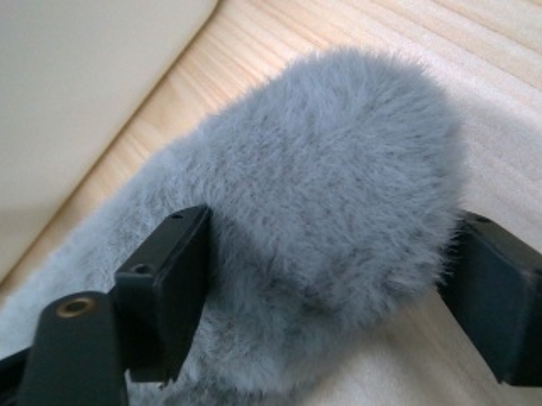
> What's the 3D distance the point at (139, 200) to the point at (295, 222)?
Estimated: 0.049 meters.
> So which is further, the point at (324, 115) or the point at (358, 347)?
Farther: the point at (358, 347)
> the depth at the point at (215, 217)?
Roughly 0.095 meters from the viewpoint.
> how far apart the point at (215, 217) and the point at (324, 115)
Approximately 0.037 meters.
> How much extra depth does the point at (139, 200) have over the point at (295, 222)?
It's 0.022 meters farther away.
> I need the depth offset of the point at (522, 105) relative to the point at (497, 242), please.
The point at (522, 105) sits 0.046 meters further back.
